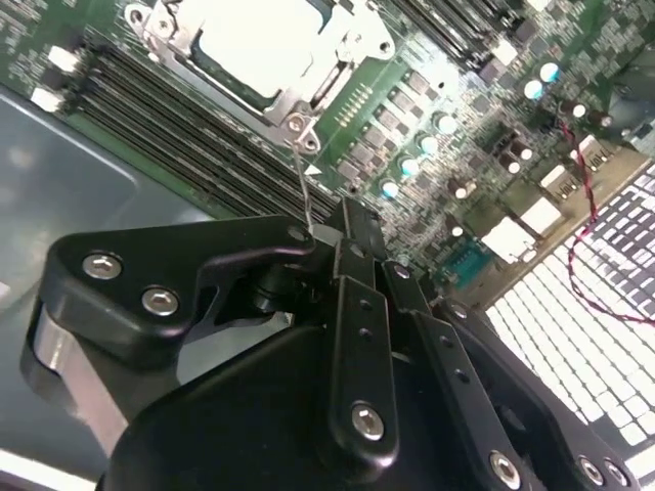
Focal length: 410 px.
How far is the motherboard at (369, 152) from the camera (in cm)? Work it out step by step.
True span ~ 25.3 cm
Endpoints: (111, 152), (638, 152)
Span in the image = 638 - 111 = 527 px
Depth = focal length * true span / span in the image = 410 * 25.3 / 527 = 19.7 cm
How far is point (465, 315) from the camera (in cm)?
11.6
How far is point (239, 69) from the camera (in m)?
0.181
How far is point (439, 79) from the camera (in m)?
0.192
